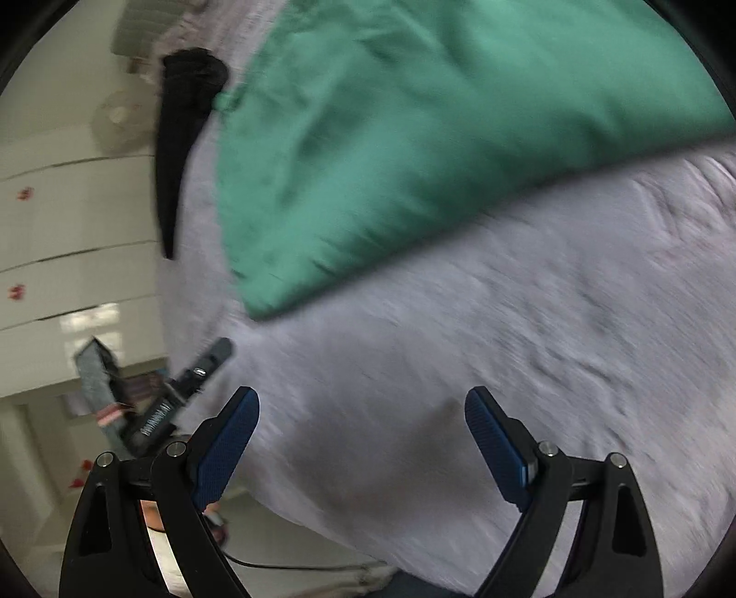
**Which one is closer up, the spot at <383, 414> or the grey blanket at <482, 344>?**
That would be the grey blanket at <482, 344>.

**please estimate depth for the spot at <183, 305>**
About 466 mm.

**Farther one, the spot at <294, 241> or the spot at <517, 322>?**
The spot at <294, 241> is the more distant one.

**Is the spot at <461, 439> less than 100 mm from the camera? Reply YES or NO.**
NO.

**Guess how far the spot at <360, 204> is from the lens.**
The spot at <360, 204> sits about 136 mm away.

